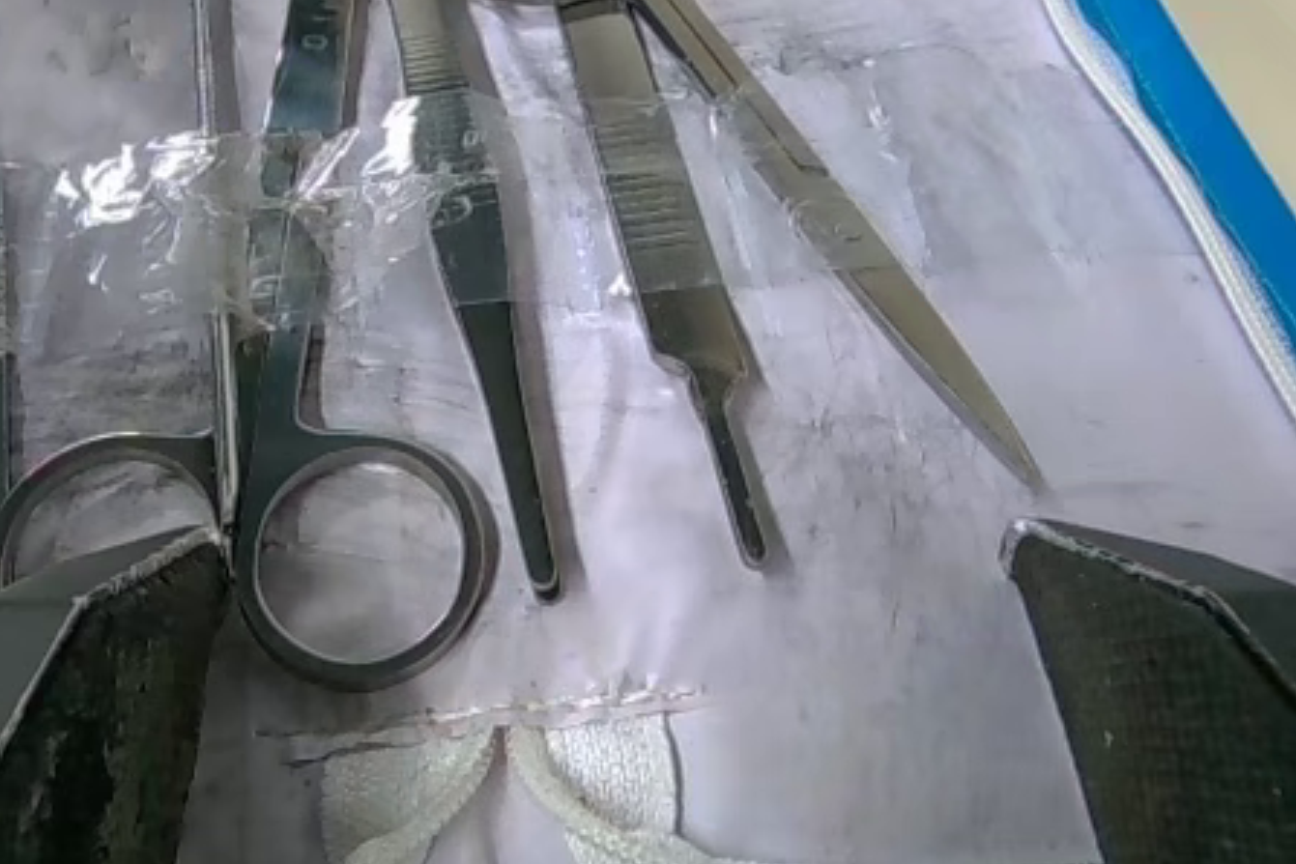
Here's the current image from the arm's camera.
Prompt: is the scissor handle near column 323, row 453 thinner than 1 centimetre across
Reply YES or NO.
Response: NO

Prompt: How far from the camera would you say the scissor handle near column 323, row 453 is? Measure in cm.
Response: 10.7

